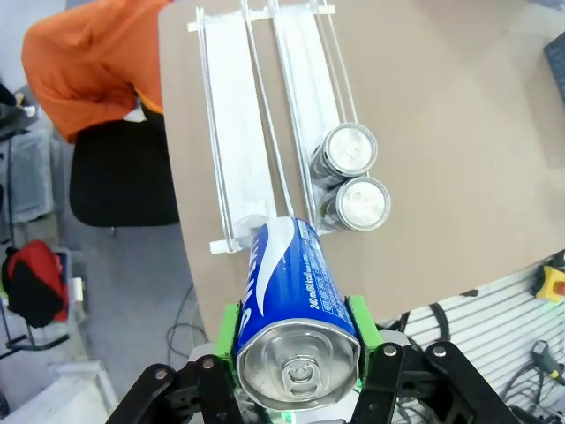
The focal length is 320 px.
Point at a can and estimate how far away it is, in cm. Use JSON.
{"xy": [346, 155], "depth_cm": 31.1}
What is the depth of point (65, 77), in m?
0.686
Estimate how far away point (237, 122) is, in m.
0.444
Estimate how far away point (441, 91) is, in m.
0.471
